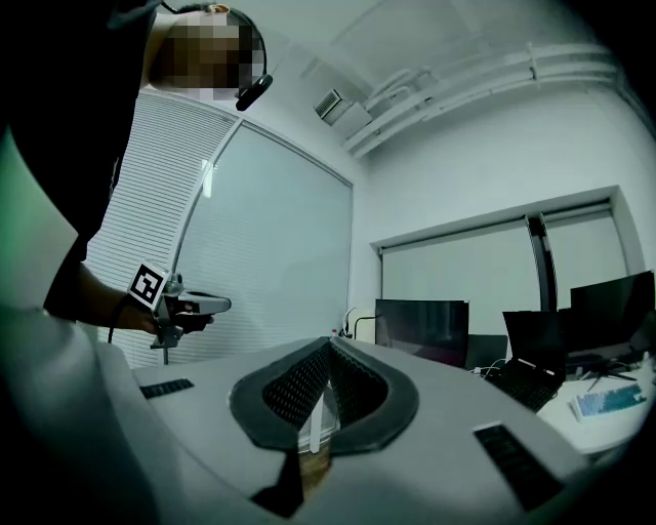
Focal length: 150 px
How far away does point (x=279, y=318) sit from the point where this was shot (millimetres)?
Approx. 883 mm

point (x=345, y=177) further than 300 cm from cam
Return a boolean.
False

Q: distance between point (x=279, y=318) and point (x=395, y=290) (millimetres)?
Approx. 1046 mm

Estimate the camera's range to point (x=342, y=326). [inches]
Approx. 46.5 in

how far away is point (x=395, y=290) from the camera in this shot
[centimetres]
Approx. 138.0 cm

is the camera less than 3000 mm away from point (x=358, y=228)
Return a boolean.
True

